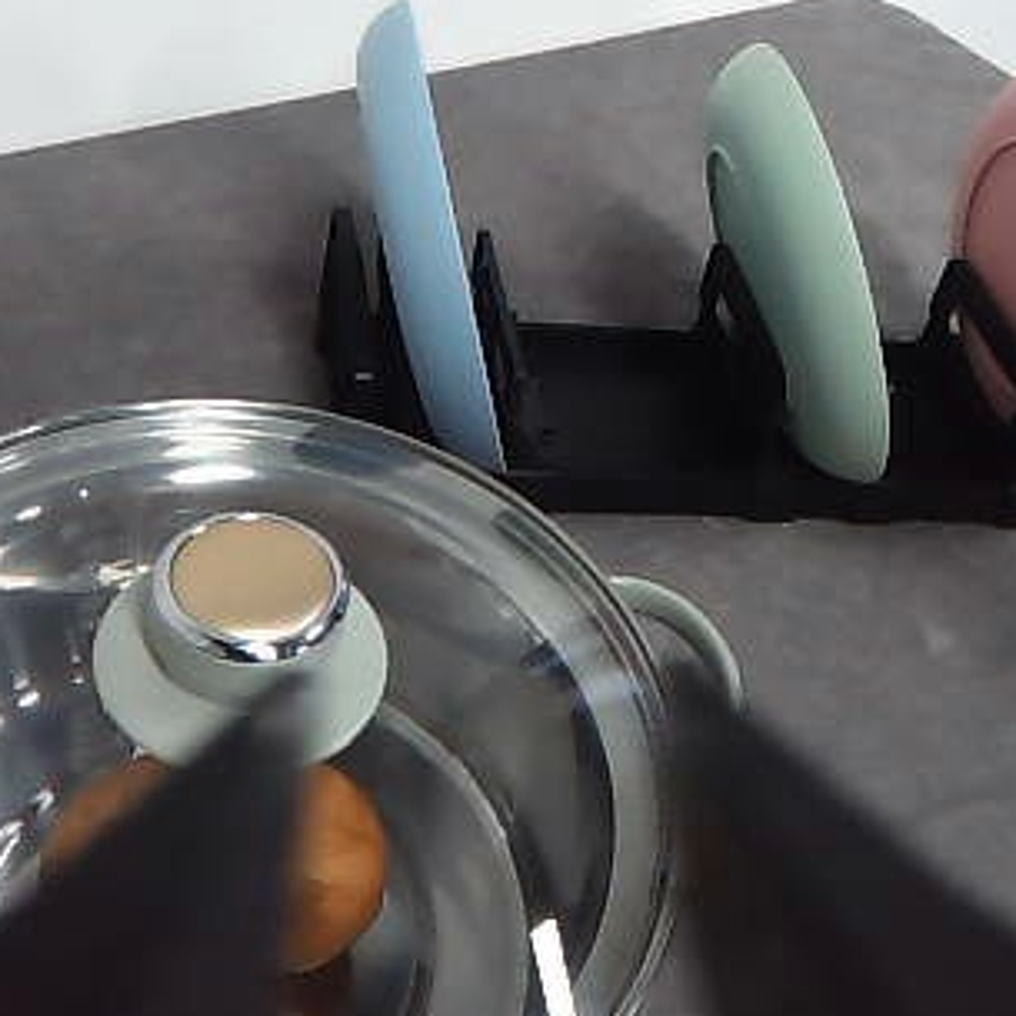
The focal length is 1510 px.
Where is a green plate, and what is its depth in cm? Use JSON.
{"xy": [777, 198], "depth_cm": 59.0}
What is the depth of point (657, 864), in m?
0.39
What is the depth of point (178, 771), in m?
0.11
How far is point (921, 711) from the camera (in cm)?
61.9
